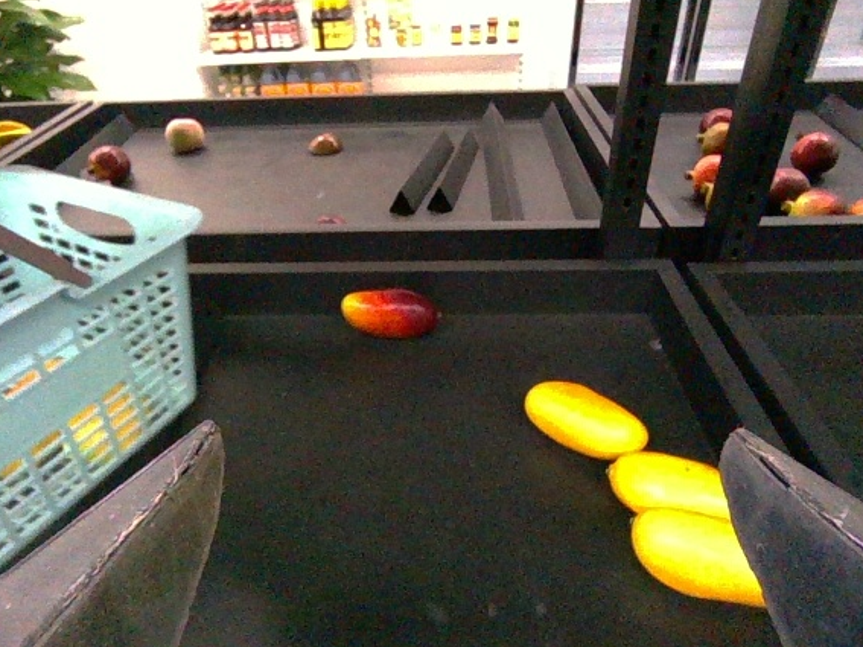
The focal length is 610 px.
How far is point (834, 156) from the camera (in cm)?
112.8
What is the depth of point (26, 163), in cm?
118.3
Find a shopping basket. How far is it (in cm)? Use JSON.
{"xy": [61, 373], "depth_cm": 45.7}
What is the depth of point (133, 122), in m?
1.555
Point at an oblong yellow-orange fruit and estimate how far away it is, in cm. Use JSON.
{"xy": [582, 419], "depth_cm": 60.1}
